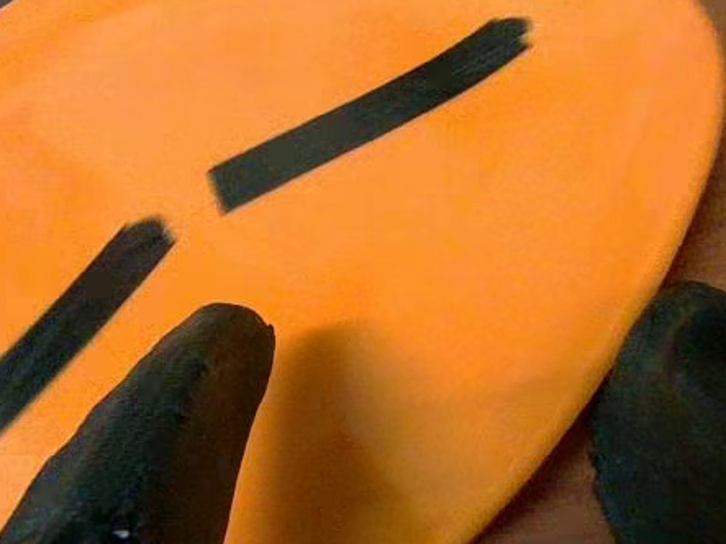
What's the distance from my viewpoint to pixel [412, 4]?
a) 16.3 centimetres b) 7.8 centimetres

a

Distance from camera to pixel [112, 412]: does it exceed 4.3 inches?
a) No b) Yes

a

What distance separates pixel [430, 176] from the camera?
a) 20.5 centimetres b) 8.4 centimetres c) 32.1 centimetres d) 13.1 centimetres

d

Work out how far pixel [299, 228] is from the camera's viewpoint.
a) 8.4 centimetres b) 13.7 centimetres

b

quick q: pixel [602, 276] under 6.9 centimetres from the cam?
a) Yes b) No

b

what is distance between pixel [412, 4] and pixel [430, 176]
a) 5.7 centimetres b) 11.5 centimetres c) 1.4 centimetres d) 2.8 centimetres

a

